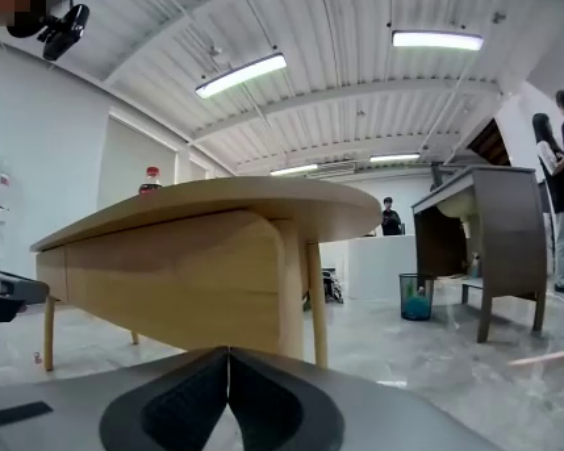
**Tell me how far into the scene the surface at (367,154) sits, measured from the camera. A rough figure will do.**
5.0 m

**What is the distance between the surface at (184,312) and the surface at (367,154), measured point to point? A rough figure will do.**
5.7 m

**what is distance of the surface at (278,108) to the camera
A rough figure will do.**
3.1 m

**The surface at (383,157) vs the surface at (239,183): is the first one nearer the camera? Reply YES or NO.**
NO

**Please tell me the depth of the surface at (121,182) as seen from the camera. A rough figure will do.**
2.2 m

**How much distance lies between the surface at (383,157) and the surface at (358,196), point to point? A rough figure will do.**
5.2 m

